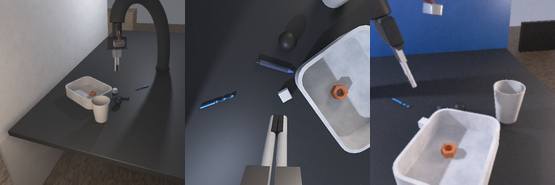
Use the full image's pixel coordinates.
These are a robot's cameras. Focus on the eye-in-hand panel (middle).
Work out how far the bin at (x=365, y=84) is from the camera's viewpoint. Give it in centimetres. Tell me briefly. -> The bin at (x=365, y=84) is at a depth of 28.8 centimetres.
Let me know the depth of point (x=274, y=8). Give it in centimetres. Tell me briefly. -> The z-distance from the camera to point (x=274, y=8) is 26.6 centimetres.
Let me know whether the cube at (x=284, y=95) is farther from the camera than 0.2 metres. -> yes
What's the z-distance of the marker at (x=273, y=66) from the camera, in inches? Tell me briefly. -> From the viewpoint of this photo, the marker at (x=273, y=66) is 11.0 inches away.
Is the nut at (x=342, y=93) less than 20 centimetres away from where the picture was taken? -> no
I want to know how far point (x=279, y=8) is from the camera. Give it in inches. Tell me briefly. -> From where the picture was taken, point (x=279, y=8) is about 10.5 inches away.
